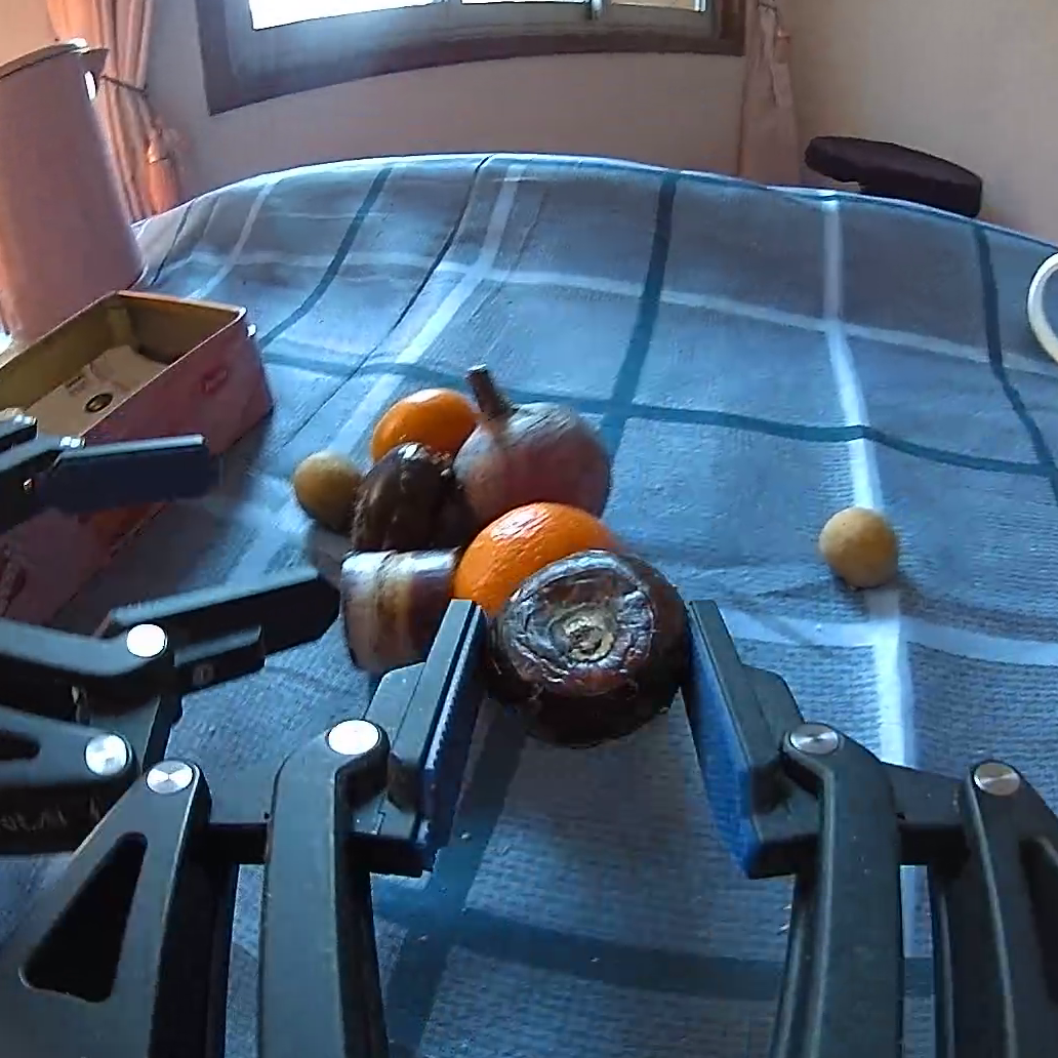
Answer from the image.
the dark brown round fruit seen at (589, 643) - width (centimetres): 3.4
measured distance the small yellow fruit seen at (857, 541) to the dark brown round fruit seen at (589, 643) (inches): 4.6
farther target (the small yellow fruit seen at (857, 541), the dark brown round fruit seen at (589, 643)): small yellow fruit
